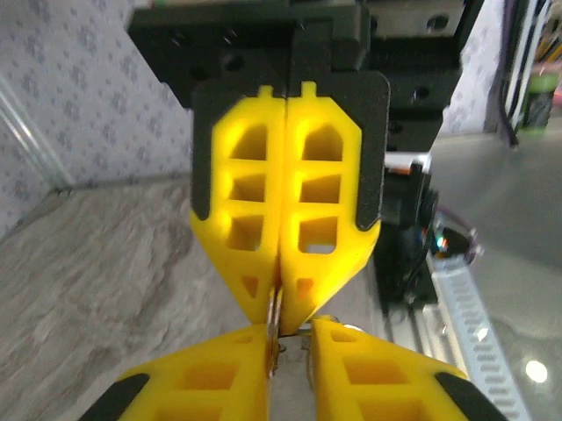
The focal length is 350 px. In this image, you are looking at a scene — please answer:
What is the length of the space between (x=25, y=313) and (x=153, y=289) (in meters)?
0.21

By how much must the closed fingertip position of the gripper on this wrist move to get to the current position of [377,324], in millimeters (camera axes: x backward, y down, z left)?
(-322, 102, -110)

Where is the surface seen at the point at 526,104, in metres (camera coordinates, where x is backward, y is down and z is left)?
(-0.631, -0.197, -0.447)

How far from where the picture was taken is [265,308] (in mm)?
91

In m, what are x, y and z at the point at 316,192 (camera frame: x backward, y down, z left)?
(-0.096, -0.005, -0.009)

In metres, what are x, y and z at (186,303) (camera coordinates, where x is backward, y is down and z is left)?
(-0.488, 0.132, 0.140)

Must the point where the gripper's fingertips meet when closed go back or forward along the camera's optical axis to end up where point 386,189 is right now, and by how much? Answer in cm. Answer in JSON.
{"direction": "forward", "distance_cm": 30.1}

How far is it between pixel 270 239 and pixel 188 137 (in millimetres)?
740

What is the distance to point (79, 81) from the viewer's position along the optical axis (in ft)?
2.33

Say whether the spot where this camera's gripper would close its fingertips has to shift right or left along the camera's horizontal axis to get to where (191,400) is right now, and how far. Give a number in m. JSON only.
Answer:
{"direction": "left", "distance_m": 0.017}

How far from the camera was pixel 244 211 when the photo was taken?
9.1cm

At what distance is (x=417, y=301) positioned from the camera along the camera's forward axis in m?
0.42

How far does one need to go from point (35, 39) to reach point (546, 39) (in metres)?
0.94

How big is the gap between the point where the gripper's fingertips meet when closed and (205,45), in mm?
88

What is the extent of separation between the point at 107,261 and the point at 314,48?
23.75 inches

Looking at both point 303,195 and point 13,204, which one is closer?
point 303,195

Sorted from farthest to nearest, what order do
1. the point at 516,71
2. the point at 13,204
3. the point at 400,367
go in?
the point at 13,204
the point at 516,71
the point at 400,367

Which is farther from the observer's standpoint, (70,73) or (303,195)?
(70,73)

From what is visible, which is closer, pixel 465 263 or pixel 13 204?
pixel 465 263

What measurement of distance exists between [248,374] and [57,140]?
0.93 m

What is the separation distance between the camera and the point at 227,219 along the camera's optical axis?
3.66 inches

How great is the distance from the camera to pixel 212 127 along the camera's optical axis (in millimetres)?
92

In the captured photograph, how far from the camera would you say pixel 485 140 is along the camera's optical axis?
669mm

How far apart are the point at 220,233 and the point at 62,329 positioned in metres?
0.53

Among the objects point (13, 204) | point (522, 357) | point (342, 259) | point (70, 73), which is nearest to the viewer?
point (342, 259)

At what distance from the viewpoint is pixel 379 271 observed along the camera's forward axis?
46.5cm

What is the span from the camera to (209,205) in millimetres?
92
